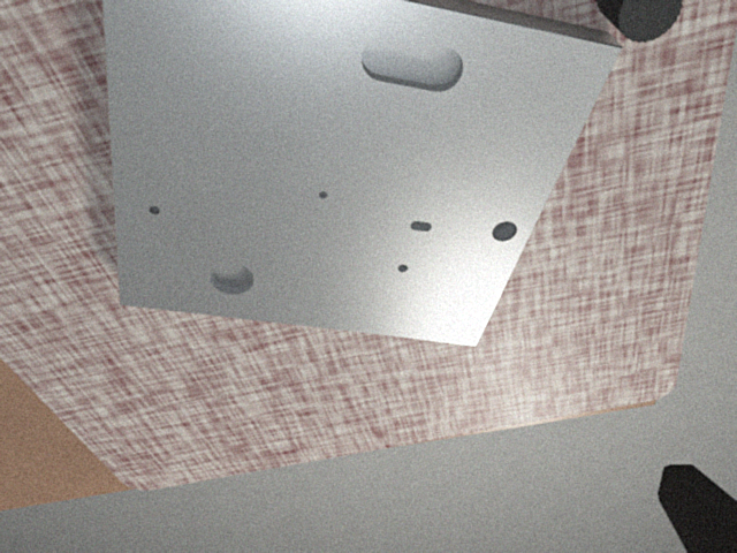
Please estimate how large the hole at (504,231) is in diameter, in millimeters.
13
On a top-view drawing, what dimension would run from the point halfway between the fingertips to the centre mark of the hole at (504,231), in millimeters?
138
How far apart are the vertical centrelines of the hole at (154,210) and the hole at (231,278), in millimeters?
54
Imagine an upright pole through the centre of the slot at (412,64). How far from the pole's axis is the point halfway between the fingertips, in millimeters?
43
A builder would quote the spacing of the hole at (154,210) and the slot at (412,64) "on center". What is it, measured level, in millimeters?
137
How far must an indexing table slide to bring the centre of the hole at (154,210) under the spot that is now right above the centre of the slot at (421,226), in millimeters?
128
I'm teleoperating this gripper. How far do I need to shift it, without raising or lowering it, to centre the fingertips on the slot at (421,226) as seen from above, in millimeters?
111
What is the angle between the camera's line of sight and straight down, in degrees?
42
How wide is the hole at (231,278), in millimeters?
23
